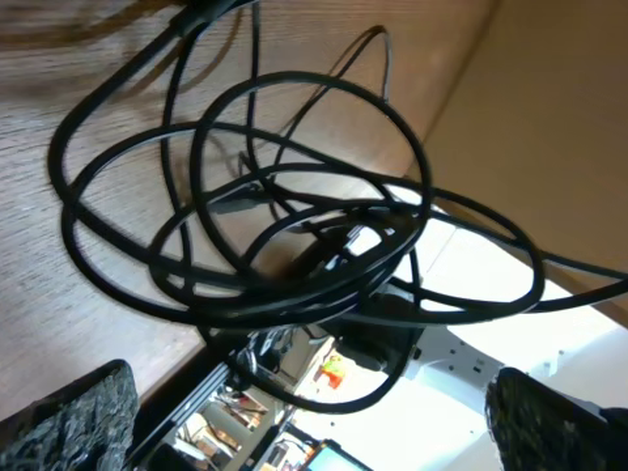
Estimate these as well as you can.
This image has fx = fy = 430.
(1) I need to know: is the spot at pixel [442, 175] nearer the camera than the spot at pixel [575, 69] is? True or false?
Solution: false
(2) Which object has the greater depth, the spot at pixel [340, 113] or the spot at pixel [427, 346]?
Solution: spot at pixel [427, 346]
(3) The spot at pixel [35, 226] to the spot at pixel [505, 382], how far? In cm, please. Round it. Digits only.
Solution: 15
